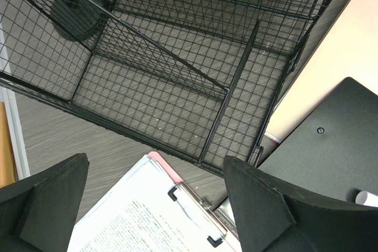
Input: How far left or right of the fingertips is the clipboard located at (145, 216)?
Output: left 15 mm
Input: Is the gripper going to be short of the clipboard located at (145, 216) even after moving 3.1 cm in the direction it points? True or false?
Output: true
